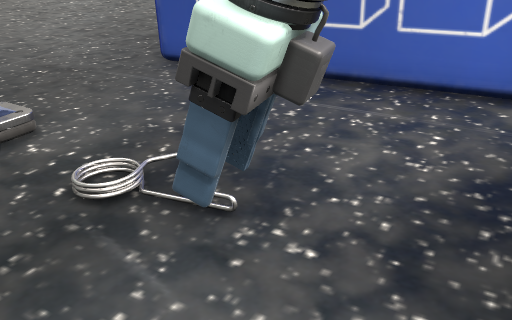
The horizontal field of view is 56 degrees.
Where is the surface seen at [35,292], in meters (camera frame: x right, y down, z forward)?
(-0.134, 0.081, 0.295)

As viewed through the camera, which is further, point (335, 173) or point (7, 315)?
point (335, 173)

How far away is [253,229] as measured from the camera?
0.350 m

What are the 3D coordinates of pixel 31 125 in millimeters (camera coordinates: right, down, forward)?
(-246, -38, 530)

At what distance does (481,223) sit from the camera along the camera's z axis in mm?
349

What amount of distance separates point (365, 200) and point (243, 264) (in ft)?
0.401

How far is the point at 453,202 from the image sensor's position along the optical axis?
37.6cm

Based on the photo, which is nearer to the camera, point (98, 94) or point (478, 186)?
point (478, 186)

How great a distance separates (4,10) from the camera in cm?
143.1

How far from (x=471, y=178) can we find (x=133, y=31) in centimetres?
85.1

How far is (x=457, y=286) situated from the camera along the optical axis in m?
0.289

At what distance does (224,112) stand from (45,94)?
0.469 m

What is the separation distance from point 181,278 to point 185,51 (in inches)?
5.47

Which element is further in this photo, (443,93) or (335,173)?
(443,93)

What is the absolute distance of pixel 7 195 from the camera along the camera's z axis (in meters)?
0.407

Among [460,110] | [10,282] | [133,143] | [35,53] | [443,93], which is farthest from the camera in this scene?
[35,53]

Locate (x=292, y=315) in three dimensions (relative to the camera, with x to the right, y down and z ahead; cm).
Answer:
(2.0, 8.7, 27.1)

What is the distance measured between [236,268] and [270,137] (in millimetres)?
216

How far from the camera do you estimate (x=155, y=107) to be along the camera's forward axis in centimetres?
60.0

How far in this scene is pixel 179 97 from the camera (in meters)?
0.633

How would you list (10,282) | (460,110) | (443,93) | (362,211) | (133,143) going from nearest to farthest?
(10,282) < (362,211) < (133,143) < (460,110) < (443,93)

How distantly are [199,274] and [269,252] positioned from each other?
0.050m

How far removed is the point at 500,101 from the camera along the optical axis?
1.912 feet
